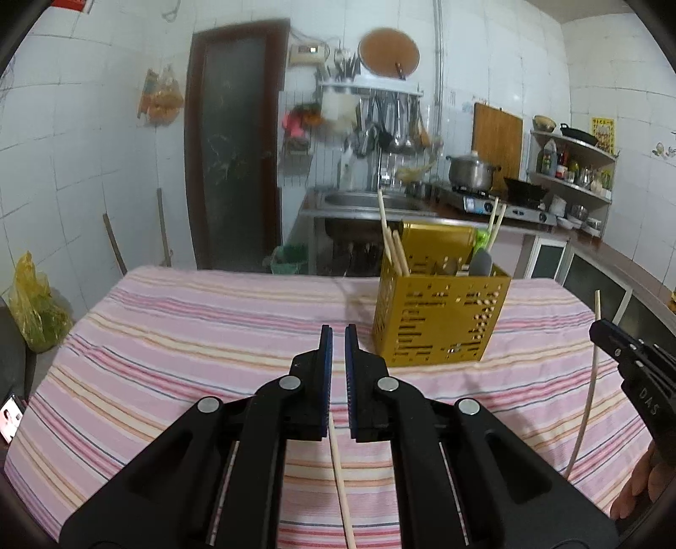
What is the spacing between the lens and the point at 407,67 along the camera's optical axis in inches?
45.96

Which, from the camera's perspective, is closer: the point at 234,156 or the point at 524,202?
the point at 524,202

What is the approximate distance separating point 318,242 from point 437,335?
37.30 inches

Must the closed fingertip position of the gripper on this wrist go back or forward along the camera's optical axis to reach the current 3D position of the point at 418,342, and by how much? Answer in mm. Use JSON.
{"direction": "forward", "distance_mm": 163}

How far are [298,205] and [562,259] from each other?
5.490ft

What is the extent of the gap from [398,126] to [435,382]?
1.399 meters

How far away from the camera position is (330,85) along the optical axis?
116.8cm

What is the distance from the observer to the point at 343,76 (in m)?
1.166

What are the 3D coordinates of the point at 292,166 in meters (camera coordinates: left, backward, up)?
(0.270, -1.441, 0.606)

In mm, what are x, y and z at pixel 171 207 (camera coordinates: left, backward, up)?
(1149, -1500, 427)

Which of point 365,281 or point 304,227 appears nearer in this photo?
point 365,281

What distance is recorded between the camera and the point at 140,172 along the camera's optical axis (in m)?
1.183

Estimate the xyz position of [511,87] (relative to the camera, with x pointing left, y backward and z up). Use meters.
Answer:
(-1.218, -1.188, 1.280)

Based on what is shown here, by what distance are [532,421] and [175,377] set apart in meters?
0.431

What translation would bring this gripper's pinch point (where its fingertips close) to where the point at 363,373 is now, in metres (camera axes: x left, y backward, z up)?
(-0.009, 0.046, -0.001)

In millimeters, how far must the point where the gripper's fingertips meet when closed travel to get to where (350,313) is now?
272

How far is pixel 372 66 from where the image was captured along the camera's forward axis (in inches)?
45.81

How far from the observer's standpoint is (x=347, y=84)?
1.161m

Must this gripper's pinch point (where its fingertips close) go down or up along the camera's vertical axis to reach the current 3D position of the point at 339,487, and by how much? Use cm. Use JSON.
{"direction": "down", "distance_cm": 15.2}

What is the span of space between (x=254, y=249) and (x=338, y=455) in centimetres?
162.0

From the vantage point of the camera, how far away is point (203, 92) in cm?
119.3

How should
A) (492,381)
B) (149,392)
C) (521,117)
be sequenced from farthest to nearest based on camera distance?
(521,117), (492,381), (149,392)

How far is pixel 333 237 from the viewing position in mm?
1173

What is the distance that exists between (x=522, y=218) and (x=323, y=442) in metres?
1.384

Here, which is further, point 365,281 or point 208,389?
point 365,281

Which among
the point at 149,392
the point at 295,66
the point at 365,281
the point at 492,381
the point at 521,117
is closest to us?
the point at 149,392

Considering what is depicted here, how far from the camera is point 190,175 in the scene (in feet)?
4.674
